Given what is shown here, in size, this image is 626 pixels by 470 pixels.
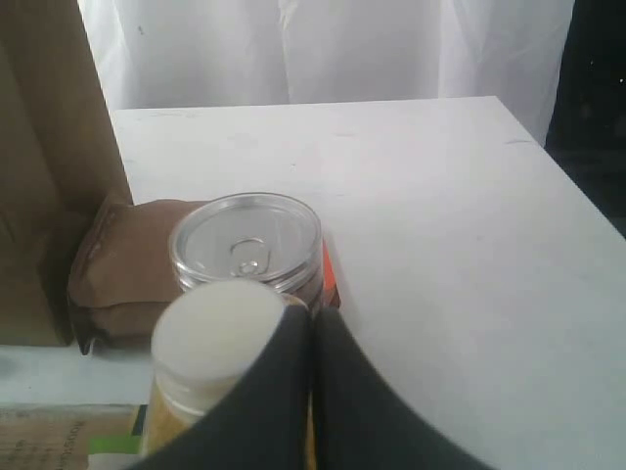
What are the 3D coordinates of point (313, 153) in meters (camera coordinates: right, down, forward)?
(0.001, -0.073, 0.569)

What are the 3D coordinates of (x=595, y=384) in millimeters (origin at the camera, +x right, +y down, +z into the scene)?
(166, 99, 286)

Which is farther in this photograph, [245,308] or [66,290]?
[66,290]

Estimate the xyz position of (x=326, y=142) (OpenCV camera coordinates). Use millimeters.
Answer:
(17, -89, 591)

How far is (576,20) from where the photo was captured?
0.748 m

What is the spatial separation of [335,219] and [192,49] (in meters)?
0.451

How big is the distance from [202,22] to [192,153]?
26.1cm

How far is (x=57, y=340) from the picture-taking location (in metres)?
0.325

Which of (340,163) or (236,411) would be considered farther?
(340,163)

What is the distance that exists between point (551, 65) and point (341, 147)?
1.319 feet

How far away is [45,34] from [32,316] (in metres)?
0.176

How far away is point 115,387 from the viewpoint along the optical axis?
0.296m

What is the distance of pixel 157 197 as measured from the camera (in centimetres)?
49.6

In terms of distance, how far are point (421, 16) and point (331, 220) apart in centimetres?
43.1

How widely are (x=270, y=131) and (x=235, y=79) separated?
19.3 cm

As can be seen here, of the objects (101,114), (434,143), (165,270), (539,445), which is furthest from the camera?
(434,143)

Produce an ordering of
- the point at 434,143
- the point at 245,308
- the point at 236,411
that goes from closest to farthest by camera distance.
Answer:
the point at 236,411 < the point at 245,308 < the point at 434,143

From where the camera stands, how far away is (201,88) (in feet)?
2.559

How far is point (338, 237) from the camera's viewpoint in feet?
1.386

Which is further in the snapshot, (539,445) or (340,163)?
(340,163)

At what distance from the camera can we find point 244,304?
13.2cm

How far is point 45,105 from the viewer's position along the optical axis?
30.5cm

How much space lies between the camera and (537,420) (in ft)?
0.880
